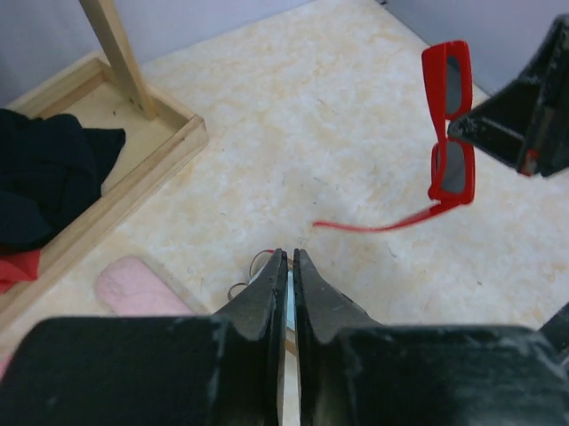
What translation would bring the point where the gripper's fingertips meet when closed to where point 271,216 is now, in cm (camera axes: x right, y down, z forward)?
(-2.6, -1.6, 34.4)

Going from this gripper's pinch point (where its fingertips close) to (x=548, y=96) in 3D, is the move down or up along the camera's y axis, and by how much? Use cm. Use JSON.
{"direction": "up", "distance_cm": 9.3}

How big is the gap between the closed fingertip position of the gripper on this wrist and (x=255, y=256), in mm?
318

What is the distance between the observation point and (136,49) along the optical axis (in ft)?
1.943

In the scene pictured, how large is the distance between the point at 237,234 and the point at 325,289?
387 millimetres

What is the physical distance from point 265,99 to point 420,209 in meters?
0.310

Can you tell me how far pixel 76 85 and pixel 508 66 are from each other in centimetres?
75.6

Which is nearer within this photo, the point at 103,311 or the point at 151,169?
the point at 103,311

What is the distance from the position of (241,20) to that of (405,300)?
588 mm

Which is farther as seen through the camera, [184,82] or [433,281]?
[184,82]

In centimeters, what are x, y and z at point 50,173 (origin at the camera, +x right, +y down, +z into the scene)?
(-30.1, -5.1, 43.2)

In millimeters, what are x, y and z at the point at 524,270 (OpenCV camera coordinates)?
(327, 79, 477)

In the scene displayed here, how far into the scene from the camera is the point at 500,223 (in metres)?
0.509

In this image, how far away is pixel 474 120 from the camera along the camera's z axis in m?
0.283

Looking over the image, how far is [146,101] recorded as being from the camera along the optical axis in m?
0.517

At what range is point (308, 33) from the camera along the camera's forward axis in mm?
677

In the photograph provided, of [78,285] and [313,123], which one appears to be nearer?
[78,285]

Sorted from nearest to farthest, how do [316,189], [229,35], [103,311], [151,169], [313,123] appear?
[103,311] < [151,169] < [316,189] < [313,123] < [229,35]

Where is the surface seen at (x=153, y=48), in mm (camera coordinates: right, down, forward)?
(-240, -292, 608)

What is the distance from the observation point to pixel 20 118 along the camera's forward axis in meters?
0.477

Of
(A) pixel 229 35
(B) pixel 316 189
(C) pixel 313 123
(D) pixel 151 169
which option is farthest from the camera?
(A) pixel 229 35

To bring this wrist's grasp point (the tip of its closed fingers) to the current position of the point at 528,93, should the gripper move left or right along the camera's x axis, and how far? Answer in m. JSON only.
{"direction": "right", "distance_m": 0.164}

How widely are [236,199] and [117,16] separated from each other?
0.264 meters

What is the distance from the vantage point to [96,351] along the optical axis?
1.27 inches

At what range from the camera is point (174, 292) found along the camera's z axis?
43.7cm

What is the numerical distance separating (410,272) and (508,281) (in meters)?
0.137

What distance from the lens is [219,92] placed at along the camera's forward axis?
593mm
